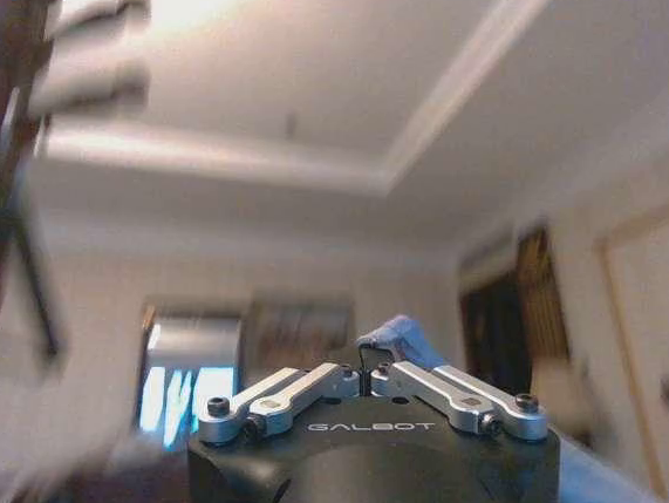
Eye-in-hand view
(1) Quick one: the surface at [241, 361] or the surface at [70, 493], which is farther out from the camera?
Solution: the surface at [241, 361]
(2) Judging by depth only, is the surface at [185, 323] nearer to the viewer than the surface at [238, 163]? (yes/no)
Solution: no
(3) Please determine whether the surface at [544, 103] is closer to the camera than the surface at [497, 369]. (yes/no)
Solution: yes
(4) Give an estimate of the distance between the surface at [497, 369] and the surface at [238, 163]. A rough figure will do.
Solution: 8 ft
